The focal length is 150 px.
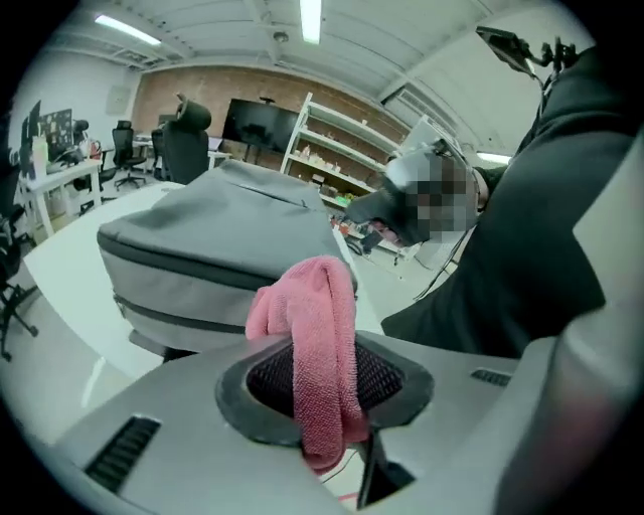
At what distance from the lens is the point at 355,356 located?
7.4 centimetres

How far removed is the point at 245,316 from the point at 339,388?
3.53 inches

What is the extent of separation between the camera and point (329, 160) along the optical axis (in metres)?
2.419

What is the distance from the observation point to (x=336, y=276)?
9.2 cm

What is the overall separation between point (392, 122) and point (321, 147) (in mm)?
1507

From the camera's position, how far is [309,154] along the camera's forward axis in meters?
2.153

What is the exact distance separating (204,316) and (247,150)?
10.204 ft

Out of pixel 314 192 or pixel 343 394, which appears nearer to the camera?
pixel 343 394

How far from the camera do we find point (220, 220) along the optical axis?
162 millimetres

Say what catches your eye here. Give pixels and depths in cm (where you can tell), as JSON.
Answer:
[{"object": "cloth", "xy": [314, 301], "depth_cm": 8.3}, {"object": "backpack", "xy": [211, 241]}]

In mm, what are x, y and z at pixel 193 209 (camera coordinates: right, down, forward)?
(-165, -61, 154)

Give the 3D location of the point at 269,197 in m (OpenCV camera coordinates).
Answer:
(-0.109, -0.121, 0.285)

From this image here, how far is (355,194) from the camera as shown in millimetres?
2709

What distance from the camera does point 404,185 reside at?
0.103m

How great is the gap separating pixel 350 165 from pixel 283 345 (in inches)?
116.63

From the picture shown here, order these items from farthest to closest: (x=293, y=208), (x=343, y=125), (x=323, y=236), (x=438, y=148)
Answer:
(x=343, y=125), (x=293, y=208), (x=323, y=236), (x=438, y=148)

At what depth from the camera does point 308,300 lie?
8.3cm

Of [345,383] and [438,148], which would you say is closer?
[345,383]
